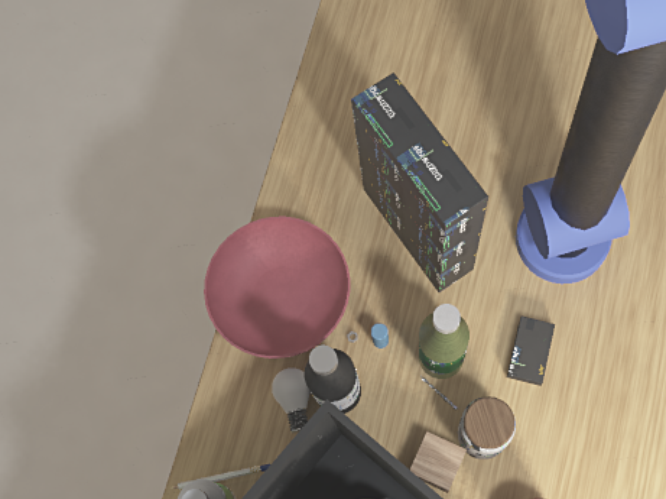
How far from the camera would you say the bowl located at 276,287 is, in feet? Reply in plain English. I'd say 4.4ft.
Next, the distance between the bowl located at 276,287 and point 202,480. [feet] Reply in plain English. About 0.9ft, straight-line.
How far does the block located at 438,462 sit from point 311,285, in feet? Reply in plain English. roughly 1.0ft
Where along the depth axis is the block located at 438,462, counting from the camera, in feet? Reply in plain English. 4.0ft.
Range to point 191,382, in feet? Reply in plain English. Point 191,382 sits about 7.0ft away.
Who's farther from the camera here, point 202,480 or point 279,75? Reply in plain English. Point 279,75, by depth.
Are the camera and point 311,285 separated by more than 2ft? Yes
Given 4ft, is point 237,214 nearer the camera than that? No
